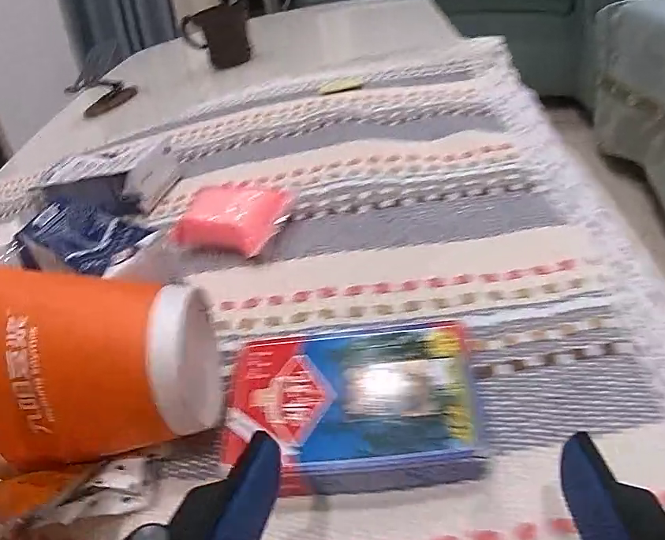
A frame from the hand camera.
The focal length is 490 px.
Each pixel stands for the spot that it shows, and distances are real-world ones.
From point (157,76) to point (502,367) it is 75.9 centimeters.
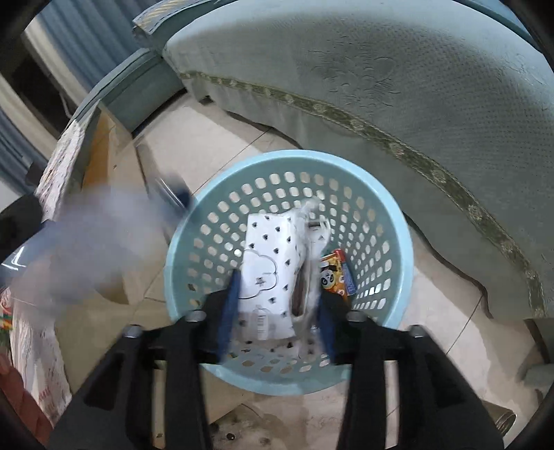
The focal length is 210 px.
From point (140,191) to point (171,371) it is 65.5 centimeters.
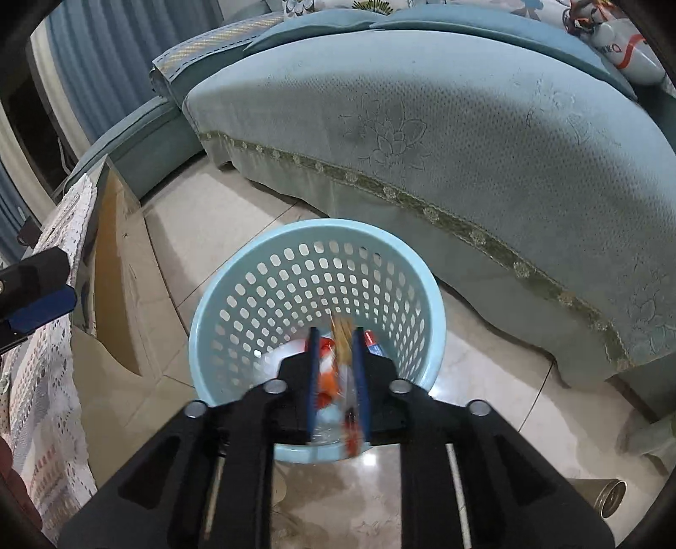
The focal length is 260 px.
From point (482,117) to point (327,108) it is 24.5 centimeters.
